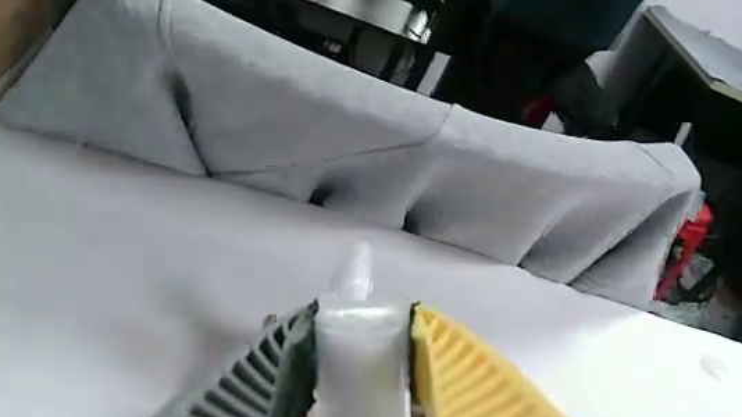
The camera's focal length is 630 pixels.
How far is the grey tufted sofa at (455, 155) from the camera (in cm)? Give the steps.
Real span ≈ 49.2 cm
Edges: (52, 39), (681, 220)
Span in pixels = √((681 - 52)² + (220 - 39)²) = 655 px
Distance from the camera = focal length × real span / span in pixels = 630 × 49.2 / 655 = 47.3 cm
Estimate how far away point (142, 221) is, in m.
0.474
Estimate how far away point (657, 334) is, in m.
0.585
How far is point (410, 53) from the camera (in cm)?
145.3
